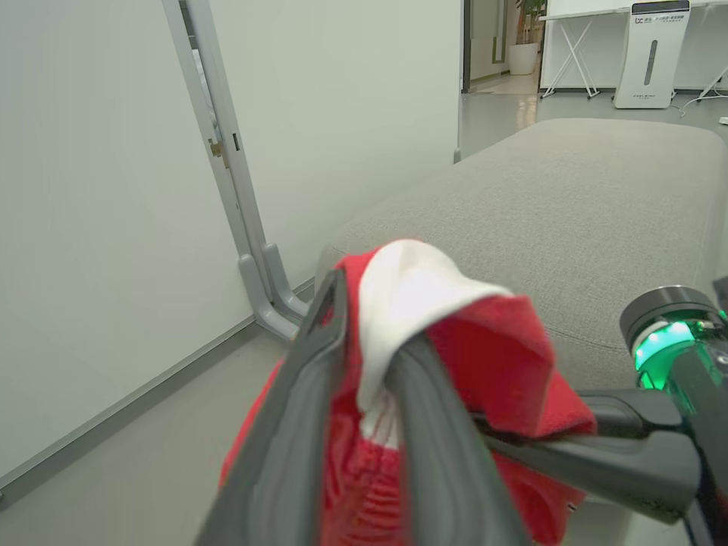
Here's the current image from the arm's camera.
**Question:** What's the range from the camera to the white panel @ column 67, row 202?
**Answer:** Approx. 55.3 cm.

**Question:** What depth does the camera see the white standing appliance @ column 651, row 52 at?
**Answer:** Approx. 263.9 cm.

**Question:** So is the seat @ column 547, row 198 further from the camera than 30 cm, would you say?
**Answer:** Yep.

